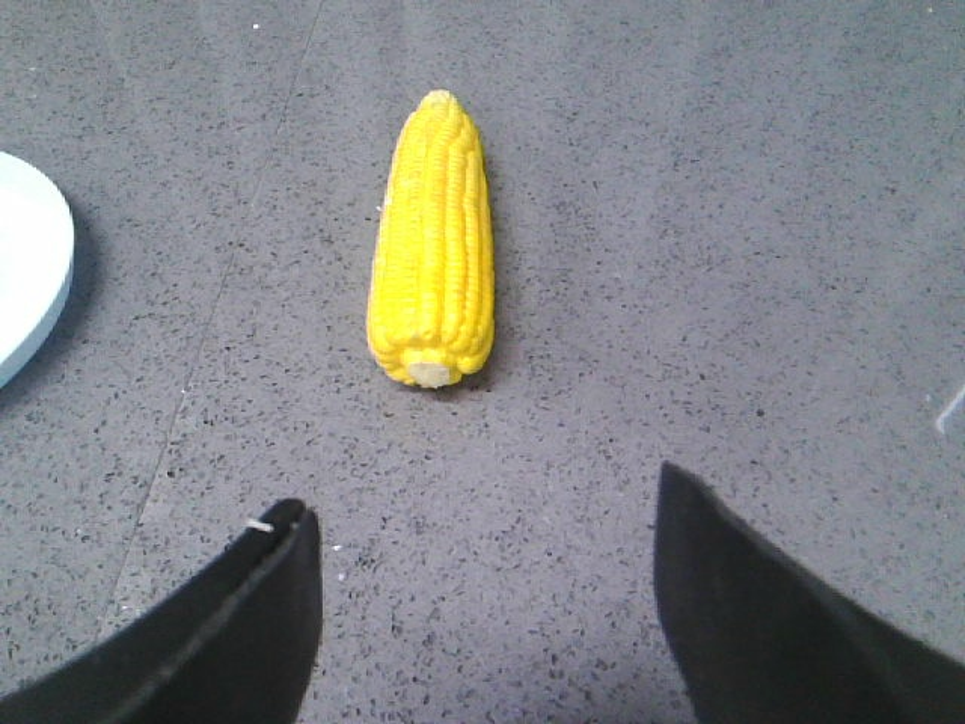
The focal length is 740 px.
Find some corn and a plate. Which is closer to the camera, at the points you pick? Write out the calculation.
Corn: pixel (430, 325), depth ~ 27.6 cm
Plate: pixel (35, 211), depth ~ 34.8 cm
Comparison: 27.6 < 34.8
Closer to the camera: corn
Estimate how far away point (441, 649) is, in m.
0.25
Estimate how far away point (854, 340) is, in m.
0.33
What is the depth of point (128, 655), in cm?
7.3
